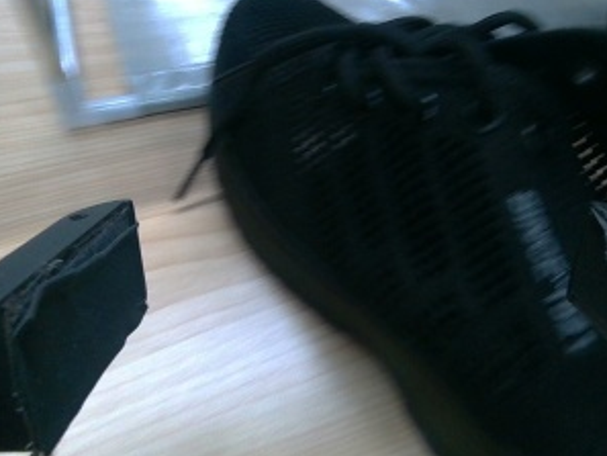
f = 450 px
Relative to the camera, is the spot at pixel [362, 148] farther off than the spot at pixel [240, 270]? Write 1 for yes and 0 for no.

0

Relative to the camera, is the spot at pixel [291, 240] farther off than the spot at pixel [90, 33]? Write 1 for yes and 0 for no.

0

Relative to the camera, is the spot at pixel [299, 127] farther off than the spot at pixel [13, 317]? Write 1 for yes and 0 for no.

1

